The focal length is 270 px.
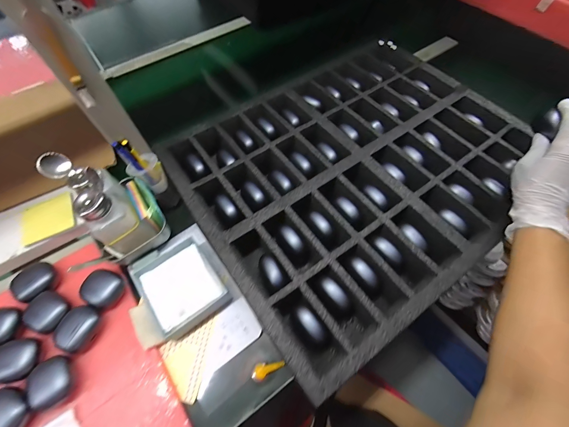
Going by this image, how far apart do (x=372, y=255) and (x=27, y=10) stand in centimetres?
42.4

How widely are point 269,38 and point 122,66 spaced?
42.5 centimetres

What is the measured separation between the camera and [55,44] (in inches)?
10.03

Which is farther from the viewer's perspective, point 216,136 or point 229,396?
point 216,136

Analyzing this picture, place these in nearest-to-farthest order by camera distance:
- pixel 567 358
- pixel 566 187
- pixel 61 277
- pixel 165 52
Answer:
pixel 567 358 < pixel 566 187 < pixel 61 277 < pixel 165 52

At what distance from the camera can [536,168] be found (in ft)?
1.079

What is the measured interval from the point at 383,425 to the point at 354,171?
1.419 feet

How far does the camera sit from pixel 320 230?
39.7 centimetres

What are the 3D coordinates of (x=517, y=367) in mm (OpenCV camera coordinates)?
(216, 143, 249)

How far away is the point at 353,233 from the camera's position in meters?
0.369

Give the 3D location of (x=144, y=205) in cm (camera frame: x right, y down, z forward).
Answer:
(-20.7, -1.2, 39.7)

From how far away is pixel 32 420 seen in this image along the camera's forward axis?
0.326m

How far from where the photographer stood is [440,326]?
990mm

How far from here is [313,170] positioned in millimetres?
447

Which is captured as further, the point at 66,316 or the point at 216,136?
the point at 216,136

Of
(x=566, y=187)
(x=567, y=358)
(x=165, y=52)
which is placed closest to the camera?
(x=567, y=358)

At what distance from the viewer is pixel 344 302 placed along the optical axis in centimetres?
34.1

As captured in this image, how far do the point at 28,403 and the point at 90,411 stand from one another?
7.0 cm

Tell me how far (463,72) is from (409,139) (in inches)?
20.28

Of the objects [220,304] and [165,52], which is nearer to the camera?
[220,304]

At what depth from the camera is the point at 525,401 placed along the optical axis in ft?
0.763

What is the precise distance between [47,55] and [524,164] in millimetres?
549

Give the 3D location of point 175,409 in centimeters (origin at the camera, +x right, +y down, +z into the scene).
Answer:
(-13.9, 24.9, 34.1)
